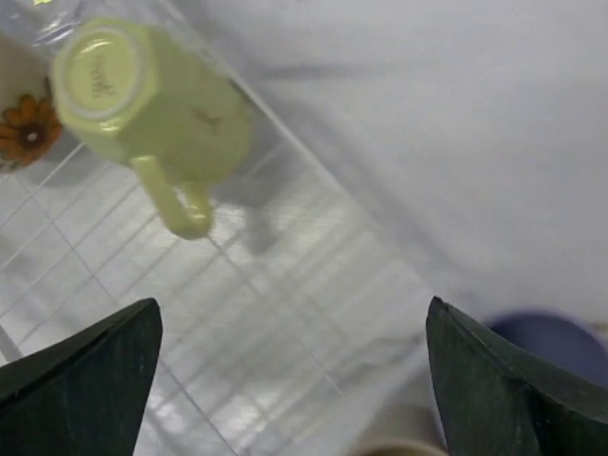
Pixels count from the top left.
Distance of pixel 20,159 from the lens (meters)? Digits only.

0.375

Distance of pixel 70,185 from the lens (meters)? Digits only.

0.439

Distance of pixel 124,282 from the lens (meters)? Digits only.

0.422

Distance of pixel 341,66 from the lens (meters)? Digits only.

0.403

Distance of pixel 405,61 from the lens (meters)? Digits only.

0.394

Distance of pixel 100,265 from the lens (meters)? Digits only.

0.428

